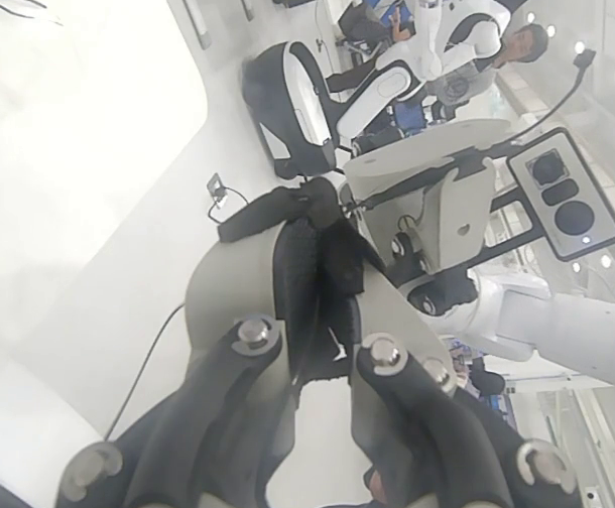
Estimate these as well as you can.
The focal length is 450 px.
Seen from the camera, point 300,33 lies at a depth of 3.39 meters.
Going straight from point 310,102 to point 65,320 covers 1.66 meters.
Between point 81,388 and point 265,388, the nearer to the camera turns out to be point 265,388.
